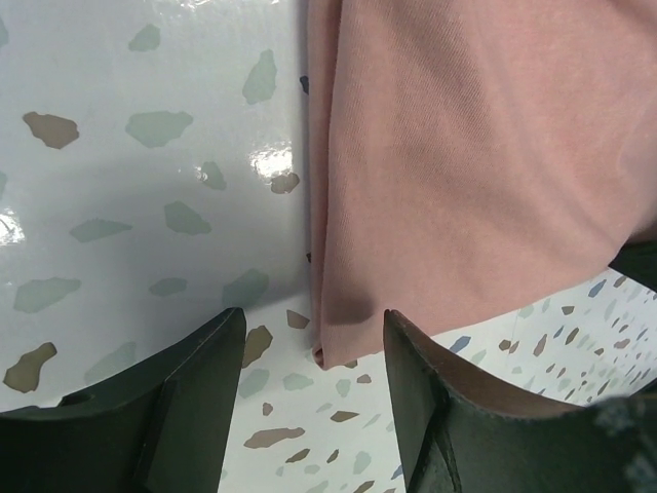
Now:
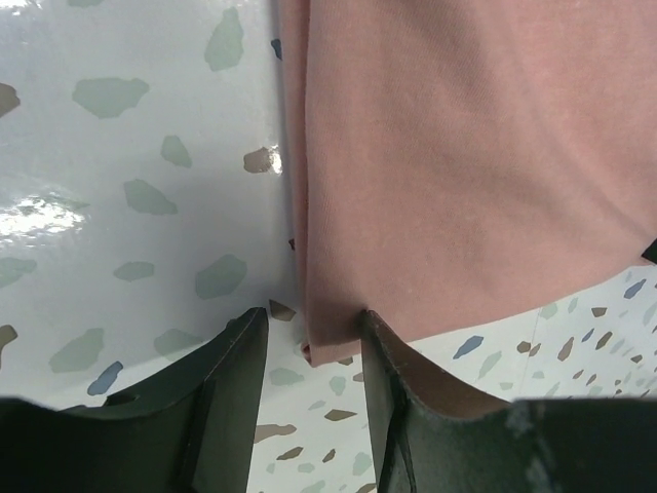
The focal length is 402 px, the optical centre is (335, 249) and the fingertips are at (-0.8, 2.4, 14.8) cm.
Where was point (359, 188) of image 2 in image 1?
[373, 205]
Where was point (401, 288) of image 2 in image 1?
[405, 293]
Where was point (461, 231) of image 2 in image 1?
[457, 242]
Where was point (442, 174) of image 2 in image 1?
[443, 192]
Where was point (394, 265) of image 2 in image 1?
[400, 274]
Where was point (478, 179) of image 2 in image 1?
[474, 196]
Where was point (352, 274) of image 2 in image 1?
[364, 282]
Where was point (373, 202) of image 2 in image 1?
[383, 217]
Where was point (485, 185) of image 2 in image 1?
[479, 202]
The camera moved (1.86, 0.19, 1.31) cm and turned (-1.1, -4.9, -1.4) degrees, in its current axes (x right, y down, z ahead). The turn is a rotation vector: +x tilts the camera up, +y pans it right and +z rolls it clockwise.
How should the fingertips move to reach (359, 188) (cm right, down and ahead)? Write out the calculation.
Same point in image 1: (373, 205)
Lens distortion: small
With the camera's turn undone = (373, 205) rotated by (1.1, 4.9, 1.4) degrees = (409, 198)
Parallax in x = 409 - 359 = 50 px
Pixels from centre = 409 - 335 = 74 px
Depth = (focal length * move right - pixels from centre * move ahead) / parallax = (402 * 1.86 - 74 * 1.31) / 50 = (747.72 - 96.94) / 50 = 650.78 / 50 = 13.0 cm
Right of the camera = (x - centre x) * depth / focal length = (359 - 335) * 13.0 / 402 = 0.8 cm
Down from the camera = (y - centre y) * depth / focal length = (188 - 249) * 13.0 / 402 = -2.0 cm
From the fingertips = (right, down, depth) - fingertips = (0.8, -2.0, 13.0) - (-0.8, 2.4, 14.8) = (1.6, -4.4, -1.8) cm
Between the fingers? no
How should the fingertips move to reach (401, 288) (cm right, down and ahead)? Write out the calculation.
Same point in image 1: (405, 293)
Lens distortion: small
With the camera's turn undone = (405, 293) rotated by (1.1, 4.9, 1.4) degrees = (440, 288)
Parallax in x = 440 - 401 = 39 px
Pixels from centre = 440 - 335 = 105 px
Depth = (focal length * move right - pixels from centre * move ahead) / parallax = (402 * 1.86 - 105 * 1.31) / 39 = (747.72 - 137.55) / 39 = 610.17 / 39 = 15.6 cm
Right of the camera = (x - centre x) * depth / focal length = (401 - 335) * 15.6 / 402 = 2.6 cm
Down from the camera = (y - centre y) * depth / focal length = (288 - 249) * 15.6 / 402 = 1.5 cm
From the fingertips = (right, down, depth) - fingertips = (2.6, 1.5, 15.6) - (-0.8, 2.4, 14.8) = (3.4, -0.9, 0.8) cm
Between the fingers? maybe
